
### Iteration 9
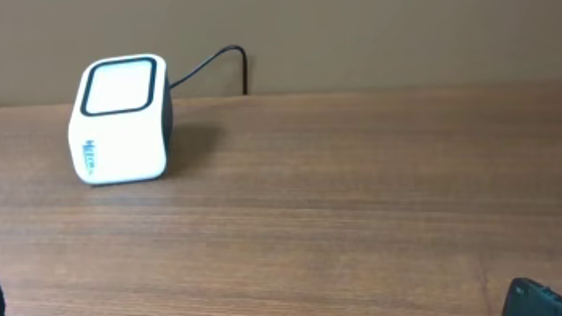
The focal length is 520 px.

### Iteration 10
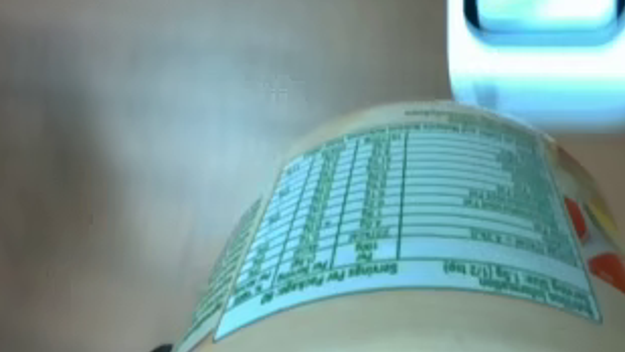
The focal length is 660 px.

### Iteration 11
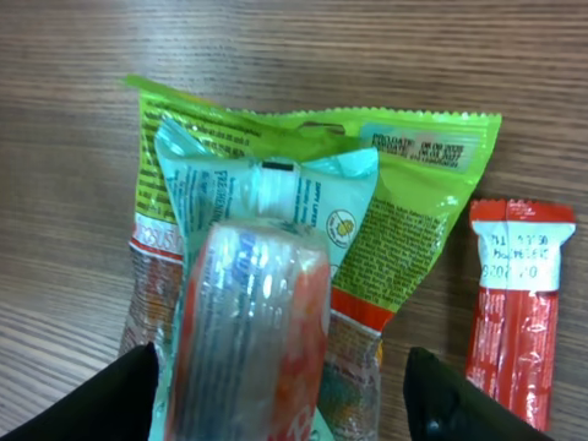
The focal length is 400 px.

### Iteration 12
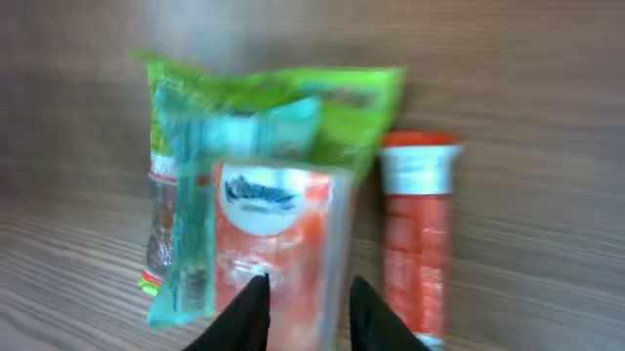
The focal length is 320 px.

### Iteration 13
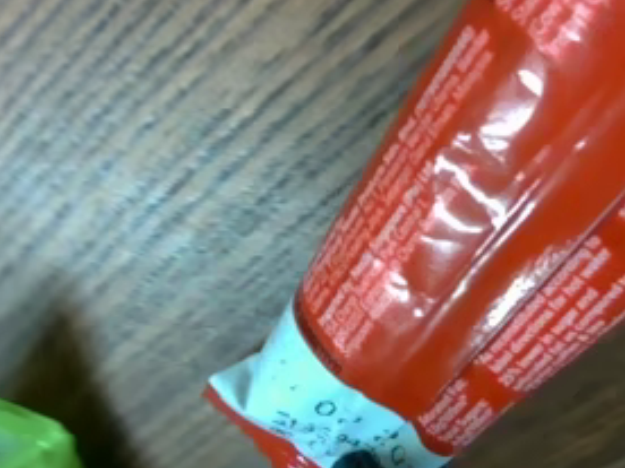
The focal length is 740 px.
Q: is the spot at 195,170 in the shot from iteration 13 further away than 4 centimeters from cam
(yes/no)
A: Yes
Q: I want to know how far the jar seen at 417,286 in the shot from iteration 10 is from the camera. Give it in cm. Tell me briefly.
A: I'd say 6.5 centimeters.
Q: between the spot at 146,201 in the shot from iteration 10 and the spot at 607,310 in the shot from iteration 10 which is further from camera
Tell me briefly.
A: The more distant is the spot at 146,201 in the shot from iteration 10.
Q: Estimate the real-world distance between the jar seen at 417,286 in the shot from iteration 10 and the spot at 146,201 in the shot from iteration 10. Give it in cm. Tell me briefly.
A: I get 36.7 centimeters.
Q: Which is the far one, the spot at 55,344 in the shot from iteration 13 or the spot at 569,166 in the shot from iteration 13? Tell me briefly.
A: That would be the spot at 55,344 in the shot from iteration 13.
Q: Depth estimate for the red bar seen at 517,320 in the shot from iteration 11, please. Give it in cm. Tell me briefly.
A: Close to 14.4 centimeters.
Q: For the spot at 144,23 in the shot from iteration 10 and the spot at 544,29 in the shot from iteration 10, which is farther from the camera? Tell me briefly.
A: The spot at 144,23 in the shot from iteration 10, it's more distant.
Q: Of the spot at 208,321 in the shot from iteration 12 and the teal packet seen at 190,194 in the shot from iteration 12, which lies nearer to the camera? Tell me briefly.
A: That's the teal packet seen at 190,194 in the shot from iteration 12.
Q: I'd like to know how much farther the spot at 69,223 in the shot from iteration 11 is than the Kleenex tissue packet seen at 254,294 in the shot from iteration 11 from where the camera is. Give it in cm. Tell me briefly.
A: The gap is 11.6 centimeters.
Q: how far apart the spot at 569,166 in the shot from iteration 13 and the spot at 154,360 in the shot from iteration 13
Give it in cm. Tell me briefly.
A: Straight line: 6.9 centimeters.
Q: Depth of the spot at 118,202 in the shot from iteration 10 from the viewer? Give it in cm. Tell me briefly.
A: It's 42.3 centimeters away.
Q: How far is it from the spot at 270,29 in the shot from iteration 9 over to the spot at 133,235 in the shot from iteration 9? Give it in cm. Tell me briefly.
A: About 29.6 centimeters, straight-line.
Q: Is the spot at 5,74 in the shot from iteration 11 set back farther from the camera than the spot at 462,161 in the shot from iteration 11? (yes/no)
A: Yes
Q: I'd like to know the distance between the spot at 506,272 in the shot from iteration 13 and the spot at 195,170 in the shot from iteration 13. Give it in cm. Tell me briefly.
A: Best guess: 4.6 centimeters.
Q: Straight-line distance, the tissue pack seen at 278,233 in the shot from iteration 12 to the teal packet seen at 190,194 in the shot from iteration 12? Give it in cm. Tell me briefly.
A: Somewhere around 6.3 centimeters.
